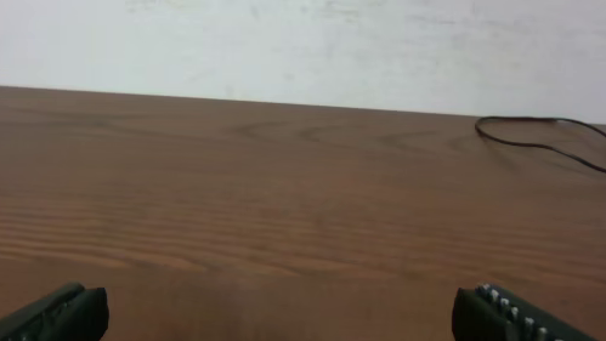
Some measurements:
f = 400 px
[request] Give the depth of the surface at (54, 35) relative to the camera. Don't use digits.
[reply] five hundred forty-five millimetres
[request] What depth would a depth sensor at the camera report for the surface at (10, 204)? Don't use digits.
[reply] three hundred fifty-seven millimetres
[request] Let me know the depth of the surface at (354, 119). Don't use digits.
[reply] five hundred ninety-two millimetres
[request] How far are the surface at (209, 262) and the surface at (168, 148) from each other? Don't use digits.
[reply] one hundred ninety-eight millimetres
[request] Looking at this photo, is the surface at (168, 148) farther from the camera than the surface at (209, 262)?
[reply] yes
